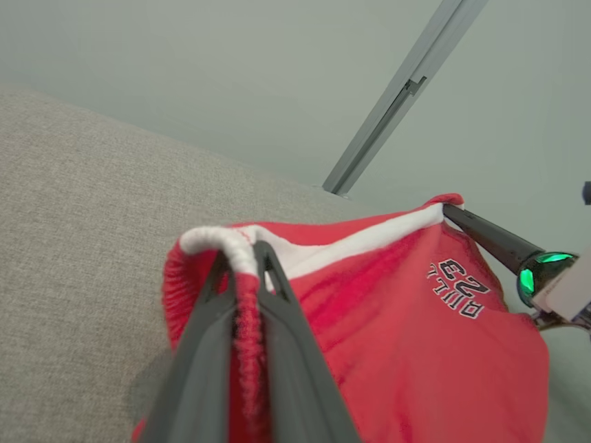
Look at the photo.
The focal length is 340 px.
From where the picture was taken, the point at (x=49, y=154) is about 19.9 cm away.
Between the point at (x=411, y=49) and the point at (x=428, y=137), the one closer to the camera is the point at (x=411, y=49).
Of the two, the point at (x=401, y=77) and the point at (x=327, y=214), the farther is the point at (x=401, y=77).
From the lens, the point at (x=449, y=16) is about 53.3 cm away.
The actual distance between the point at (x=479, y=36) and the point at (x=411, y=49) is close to 11.3 cm.
